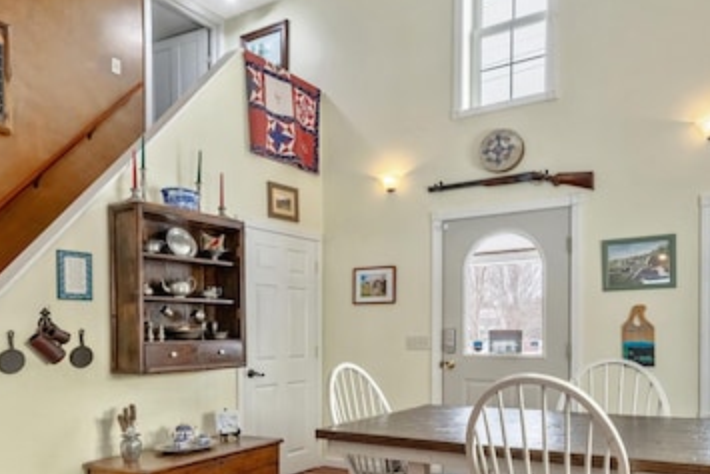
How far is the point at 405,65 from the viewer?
5.30 m

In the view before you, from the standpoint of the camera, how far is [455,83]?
501 cm

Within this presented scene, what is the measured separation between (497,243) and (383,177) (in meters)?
1.16

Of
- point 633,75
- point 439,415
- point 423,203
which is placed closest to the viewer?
point 439,415

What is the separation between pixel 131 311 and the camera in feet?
11.6

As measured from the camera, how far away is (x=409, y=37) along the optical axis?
532 centimetres

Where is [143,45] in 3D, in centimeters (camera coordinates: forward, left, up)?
(570, 182, 163)

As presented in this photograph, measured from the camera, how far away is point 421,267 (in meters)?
4.95

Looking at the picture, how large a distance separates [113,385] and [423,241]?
253 cm

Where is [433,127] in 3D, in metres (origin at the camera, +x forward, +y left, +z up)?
(5.06, -0.63, 0.86)

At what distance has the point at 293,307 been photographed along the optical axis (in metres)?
5.08

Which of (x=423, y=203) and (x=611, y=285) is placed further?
(x=423, y=203)

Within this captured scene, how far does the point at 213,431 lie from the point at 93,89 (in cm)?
289

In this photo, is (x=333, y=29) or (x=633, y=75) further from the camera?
(x=333, y=29)

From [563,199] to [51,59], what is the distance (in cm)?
389

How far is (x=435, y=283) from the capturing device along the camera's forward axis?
15.9 feet

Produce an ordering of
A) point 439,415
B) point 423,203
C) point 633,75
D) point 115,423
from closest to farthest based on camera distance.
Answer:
point 439,415
point 115,423
point 633,75
point 423,203

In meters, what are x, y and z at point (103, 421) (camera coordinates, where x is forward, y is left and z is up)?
(3.47, 1.41, -1.04)

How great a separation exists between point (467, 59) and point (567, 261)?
5.92ft

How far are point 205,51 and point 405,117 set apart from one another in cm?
262

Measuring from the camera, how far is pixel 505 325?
14.8 feet

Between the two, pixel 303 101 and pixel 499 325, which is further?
pixel 303 101

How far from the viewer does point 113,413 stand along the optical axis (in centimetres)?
353
